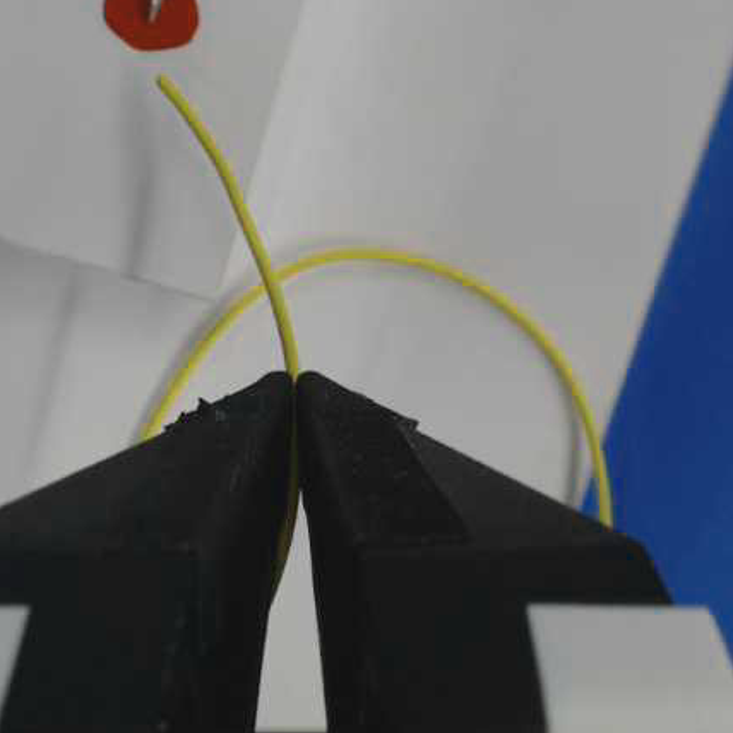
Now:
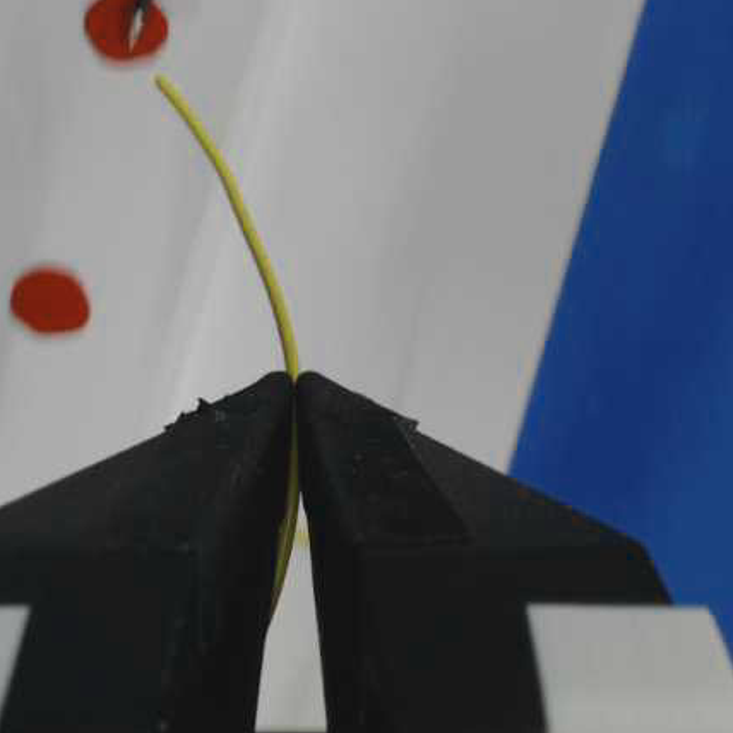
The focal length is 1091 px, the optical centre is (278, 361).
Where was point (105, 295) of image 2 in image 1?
[214, 1]
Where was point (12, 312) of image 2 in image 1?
[106, 20]
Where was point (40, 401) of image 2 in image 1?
[138, 130]
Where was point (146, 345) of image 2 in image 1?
[262, 63]
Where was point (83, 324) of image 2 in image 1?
[188, 36]
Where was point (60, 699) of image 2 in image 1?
on the gripper
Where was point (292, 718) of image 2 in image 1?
hidden
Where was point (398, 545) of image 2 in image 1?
on the gripper
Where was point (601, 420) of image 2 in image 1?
out of view
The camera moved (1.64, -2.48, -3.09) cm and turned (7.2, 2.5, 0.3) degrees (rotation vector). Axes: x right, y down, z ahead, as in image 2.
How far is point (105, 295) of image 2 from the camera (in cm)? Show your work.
Match in image 1: (214, 1)
Lens distortion: small
Without the rotation = (214, 1) rotated by (-7.2, -2.5, -0.3) degrees = (167, 147)
Parallax in y = 147 - 295 = -148 px
Pixels from centre = 147 - 361 = -214 px
Depth = (focal length · move down - pixels from centre · move ahead) / parallax = (1091 · (-2.48) - (-214) · (-3.09)) / (-148) = (-2705.68 - 661.26) / (-148) = -3366.94 / (-148) = 22.7 cm
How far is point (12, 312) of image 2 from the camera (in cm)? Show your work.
Match in image 1: (106, 20)
Lens distortion: small
Without the rotation = (106, 20) rotated by (-7.2, -2.5, -0.3) degrees = (61, 165)
Parallax in y = 165 - 312 = -147 px
Pixels from centre = 165 - 361 = -196 px
Depth = (focal length · move down - pixels from centre · move ahead) / parallax = (1091 · (-2.48) - (-196) · (-3.09)) / (-147) = (-2705.68 - 605.64) / (-147) = -3311.32 / (-147) = 22.5 cm
